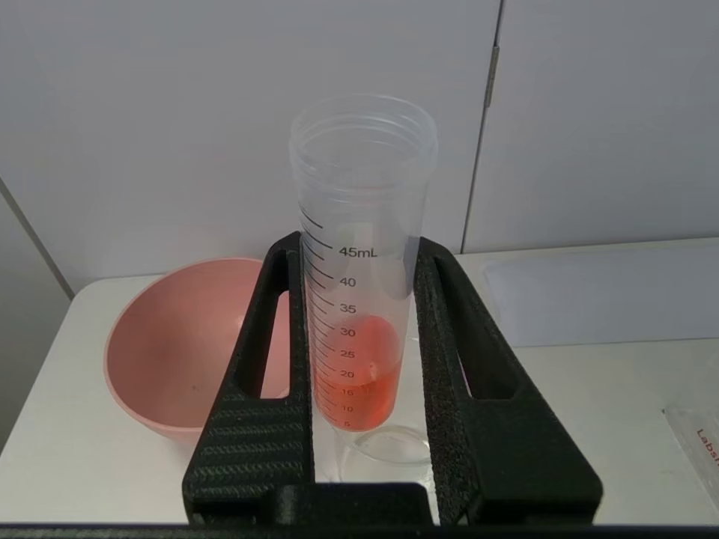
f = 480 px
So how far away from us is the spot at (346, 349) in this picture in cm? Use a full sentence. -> Seen from the camera, the spot at (346, 349) lies at a depth of 12.9 cm.
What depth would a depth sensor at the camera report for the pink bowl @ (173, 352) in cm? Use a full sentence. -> Relative to the camera, the pink bowl @ (173, 352) sits at a depth of 37.8 cm.
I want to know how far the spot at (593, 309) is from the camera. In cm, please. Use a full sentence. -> In camera coordinates, the spot at (593, 309) has a depth of 43.0 cm.
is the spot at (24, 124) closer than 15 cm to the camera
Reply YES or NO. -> NO
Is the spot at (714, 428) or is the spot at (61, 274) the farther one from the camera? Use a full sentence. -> Of the spot at (714, 428) and the spot at (61, 274), the one with the larger depth is the spot at (61, 274).
